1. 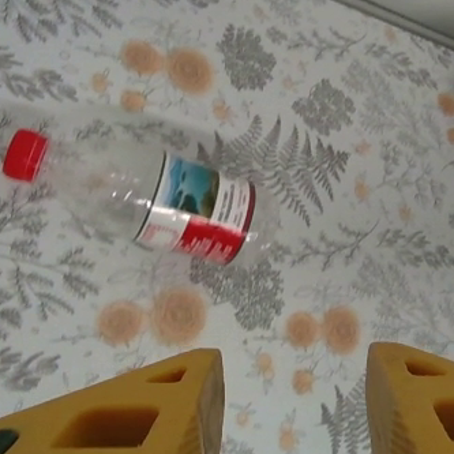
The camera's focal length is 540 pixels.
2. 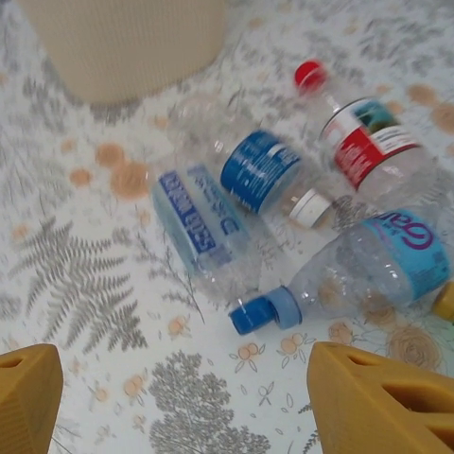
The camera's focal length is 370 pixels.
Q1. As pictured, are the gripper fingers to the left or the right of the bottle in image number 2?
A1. Left.

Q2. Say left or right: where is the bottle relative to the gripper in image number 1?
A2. Left.

